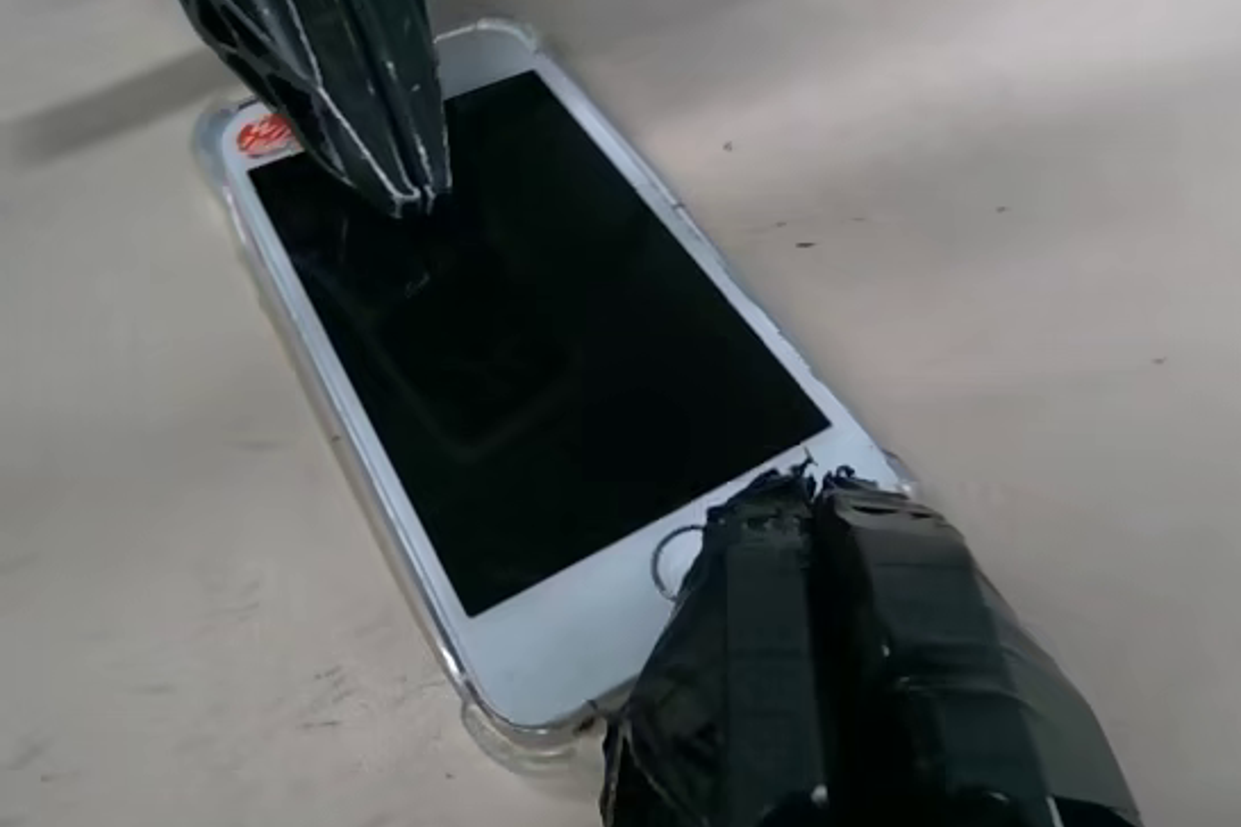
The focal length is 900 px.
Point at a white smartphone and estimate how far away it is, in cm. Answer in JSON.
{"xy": [542, 371], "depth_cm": 11.7}
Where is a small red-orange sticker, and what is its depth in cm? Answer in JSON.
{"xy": [264, 137], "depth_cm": 13.9}
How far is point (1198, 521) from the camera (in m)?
0.10
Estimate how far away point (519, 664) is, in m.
0.10
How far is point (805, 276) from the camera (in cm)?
12.5
